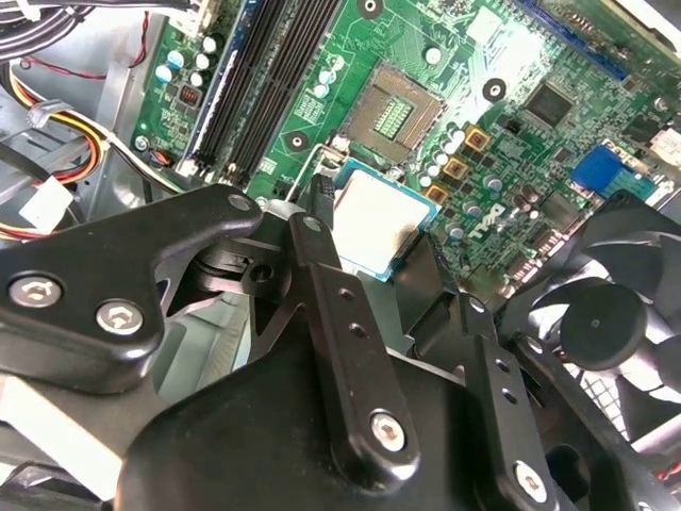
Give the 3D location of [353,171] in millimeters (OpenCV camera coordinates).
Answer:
(5, -27, 141)

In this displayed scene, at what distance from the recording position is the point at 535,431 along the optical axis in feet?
0.261

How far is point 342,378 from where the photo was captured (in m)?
0.067

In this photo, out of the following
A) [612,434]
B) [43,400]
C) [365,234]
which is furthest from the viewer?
[365,234]

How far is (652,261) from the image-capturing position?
17.3 cm

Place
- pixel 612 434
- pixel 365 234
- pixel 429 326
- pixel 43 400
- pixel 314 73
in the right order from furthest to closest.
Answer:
1. pixel 314 73
2. pixel 365 234
3. pixel 429 326
4. pixel 612 434
5. pixel 43 400

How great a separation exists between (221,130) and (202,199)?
0.453ft

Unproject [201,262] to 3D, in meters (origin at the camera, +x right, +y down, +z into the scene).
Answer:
(-0.034, 0.002, 0.102)

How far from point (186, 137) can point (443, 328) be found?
0.180m

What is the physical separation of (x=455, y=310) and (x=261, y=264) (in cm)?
5.5

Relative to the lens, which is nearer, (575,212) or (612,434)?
(612,434)

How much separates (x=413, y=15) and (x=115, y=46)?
15.2cm

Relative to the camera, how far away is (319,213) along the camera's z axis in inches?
4.95

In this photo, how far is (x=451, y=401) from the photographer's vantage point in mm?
85

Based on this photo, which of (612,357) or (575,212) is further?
(575,212)

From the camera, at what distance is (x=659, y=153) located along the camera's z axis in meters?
0.205

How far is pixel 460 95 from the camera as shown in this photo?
21.6cm

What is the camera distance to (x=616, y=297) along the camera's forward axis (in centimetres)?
16.7

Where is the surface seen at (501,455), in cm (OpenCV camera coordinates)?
(2.7, 3.4, 7.0)

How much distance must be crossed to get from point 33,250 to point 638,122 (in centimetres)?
26.3

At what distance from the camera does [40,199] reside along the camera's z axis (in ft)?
0.554

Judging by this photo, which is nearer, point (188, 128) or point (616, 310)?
point (616, 310)

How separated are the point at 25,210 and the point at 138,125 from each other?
0.277ft
